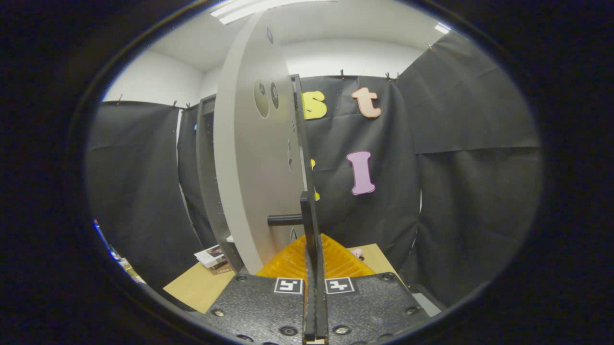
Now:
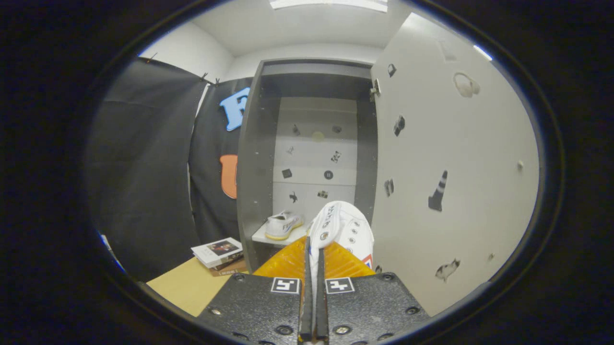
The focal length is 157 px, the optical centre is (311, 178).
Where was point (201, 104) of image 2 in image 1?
[179, 131]
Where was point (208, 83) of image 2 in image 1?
[180, 109]
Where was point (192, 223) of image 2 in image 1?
[195, 234]
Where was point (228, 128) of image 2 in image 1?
hidden
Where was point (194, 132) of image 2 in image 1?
[179, 158]
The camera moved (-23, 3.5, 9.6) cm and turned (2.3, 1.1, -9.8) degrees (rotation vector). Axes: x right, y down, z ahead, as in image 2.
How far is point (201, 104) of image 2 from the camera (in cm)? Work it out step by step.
Match in image 1: (179, 131)
Lens distortion: too large to triangulate
Depth ≈ 84.5 cm
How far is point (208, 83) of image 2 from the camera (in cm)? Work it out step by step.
Match in image 1: (180, 109)
Lens distortion: too large to triangulate
Depth ≈ 84.4 cm
